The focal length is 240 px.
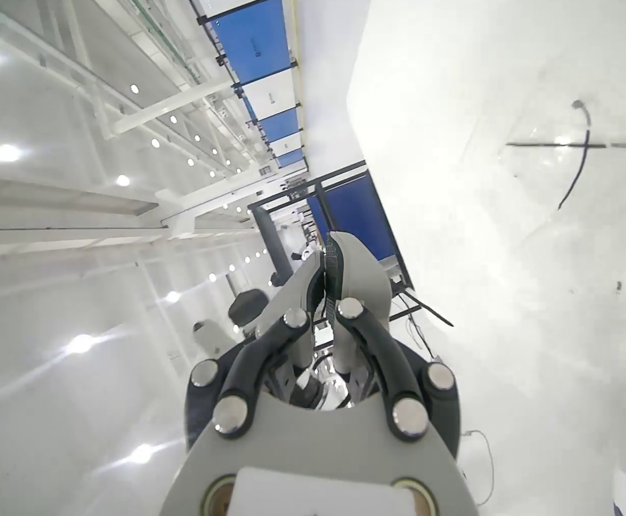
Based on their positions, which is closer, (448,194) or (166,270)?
(448,194)

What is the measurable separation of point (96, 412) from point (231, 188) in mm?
4106

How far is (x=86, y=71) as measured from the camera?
2.931 meters

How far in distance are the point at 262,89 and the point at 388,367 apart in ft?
17.434

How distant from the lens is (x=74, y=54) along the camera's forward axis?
2871mm

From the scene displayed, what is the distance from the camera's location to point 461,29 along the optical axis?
19.1cm

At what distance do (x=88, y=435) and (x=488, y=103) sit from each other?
4018 millimetres

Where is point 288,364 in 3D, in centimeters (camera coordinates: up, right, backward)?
(-3.7, -0.8, -8.5)

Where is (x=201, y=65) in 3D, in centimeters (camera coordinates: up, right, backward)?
(363.1, -207.7, -423.5)

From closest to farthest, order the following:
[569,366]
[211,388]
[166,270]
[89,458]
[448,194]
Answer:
[211,388] → [569,366] → [448,194] → [89,458] → [166,270]

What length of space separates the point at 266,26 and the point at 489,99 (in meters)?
4.386

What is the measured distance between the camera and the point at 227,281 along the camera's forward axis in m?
6.044

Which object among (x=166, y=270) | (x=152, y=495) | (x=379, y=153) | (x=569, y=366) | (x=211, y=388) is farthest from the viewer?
(x=166, y=270)

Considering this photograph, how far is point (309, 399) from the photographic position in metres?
0.259

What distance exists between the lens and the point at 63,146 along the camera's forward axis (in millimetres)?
2907

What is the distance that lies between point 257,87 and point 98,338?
15.198 feet

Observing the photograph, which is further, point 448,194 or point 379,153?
point 379,153

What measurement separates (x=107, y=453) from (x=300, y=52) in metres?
5.673

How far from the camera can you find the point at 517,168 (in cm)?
20.3

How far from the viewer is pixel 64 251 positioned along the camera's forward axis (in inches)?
110.75

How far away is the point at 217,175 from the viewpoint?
638.7 centimetres

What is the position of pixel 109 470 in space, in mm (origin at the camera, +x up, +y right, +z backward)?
(-2390, -2284, -2492)

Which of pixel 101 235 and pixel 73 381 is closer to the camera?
pixel 73 381
